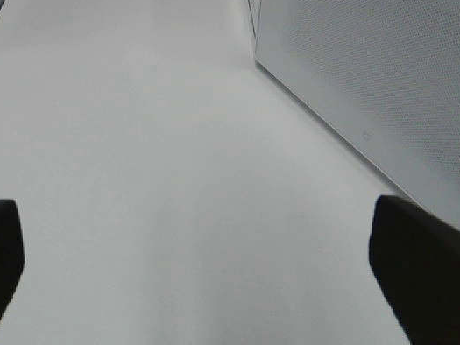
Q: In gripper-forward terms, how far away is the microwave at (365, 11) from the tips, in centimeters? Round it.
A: 21 cm
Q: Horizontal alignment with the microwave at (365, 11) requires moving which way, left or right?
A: right
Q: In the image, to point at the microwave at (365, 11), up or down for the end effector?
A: up
